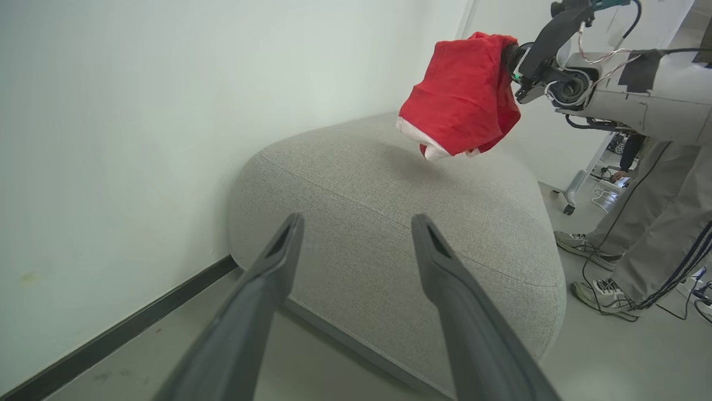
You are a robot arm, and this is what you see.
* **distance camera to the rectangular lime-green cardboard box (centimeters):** no rectangular lime-green cardboard box in view
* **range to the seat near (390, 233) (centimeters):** 37.7
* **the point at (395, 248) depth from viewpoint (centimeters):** 37.4
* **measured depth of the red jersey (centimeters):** 37.2
